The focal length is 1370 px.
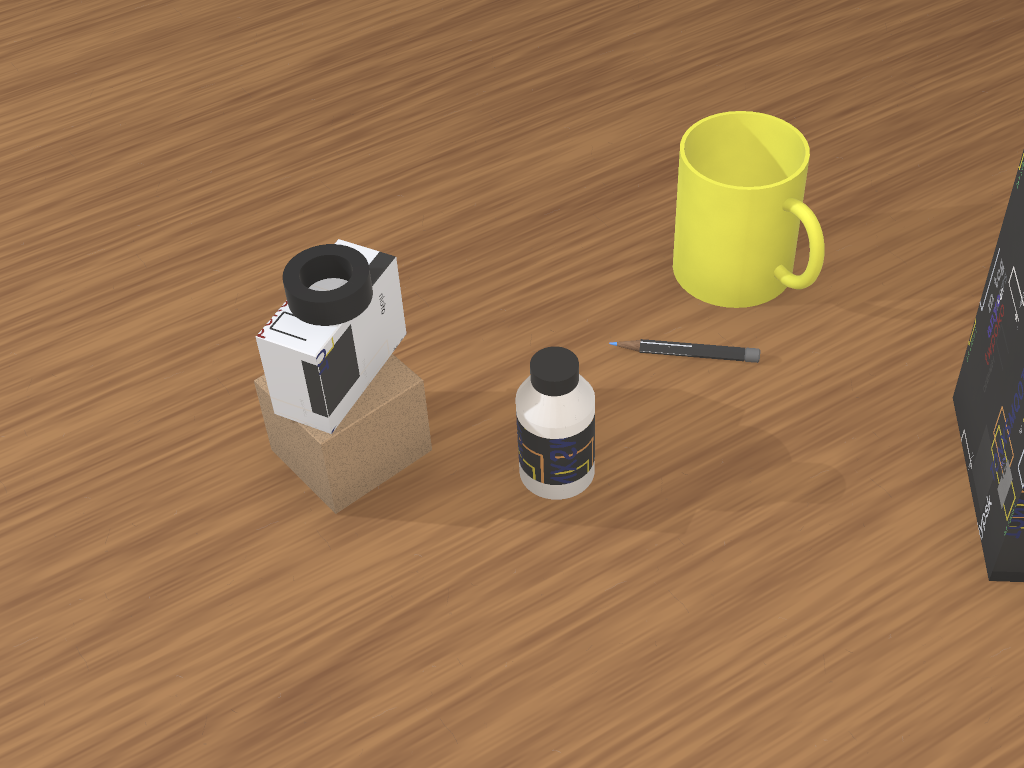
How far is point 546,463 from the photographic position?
0.869 m

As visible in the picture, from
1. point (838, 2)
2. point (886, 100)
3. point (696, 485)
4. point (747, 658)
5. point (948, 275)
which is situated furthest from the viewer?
point (838, 2)

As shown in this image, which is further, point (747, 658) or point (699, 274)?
point (699, 274)

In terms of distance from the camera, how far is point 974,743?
76.4 cm

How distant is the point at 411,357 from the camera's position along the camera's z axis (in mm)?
988

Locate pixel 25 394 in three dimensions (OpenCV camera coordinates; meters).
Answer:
(-0.346, 0.007, 0.978)

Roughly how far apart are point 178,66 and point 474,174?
12.75 inches

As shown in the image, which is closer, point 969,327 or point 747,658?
point 747,658

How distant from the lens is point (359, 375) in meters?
0.857

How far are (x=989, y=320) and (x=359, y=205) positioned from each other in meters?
0.503

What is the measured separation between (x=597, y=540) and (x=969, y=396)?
10.29 inches

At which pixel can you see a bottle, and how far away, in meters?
(556, 426), 0.843 meters

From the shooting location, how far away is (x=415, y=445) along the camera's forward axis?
0.910m

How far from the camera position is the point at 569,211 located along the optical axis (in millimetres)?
1093

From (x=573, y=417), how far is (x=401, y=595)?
6.01 inches

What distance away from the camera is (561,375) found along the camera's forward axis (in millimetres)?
830

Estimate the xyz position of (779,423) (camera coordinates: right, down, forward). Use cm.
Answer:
(18.1, 2.7, 93.1)

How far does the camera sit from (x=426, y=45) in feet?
4.146

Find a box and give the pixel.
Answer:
(334, 354)
